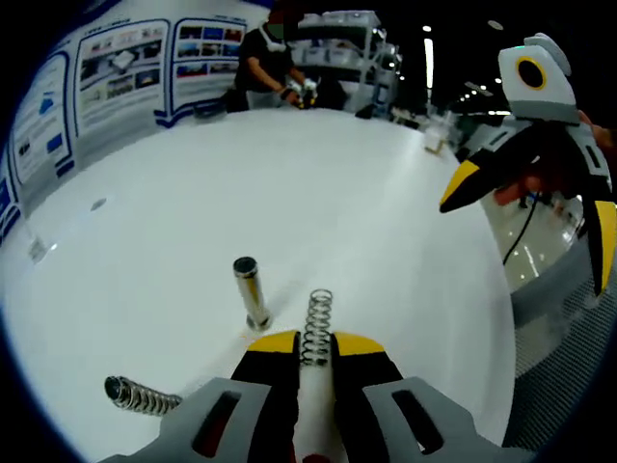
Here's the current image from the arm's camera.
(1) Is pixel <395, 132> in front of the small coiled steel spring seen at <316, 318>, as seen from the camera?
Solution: No.
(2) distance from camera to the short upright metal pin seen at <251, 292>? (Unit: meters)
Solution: I'd estimate 0.096 m.
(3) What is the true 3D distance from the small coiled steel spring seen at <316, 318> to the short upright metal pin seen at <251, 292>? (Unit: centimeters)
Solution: Roughly 5.7 cm.
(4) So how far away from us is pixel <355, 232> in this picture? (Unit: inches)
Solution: Its depth is about 8.2 in.
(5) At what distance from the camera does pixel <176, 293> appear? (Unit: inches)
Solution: About 5.1 in.
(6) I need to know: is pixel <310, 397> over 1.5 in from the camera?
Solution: Yes.
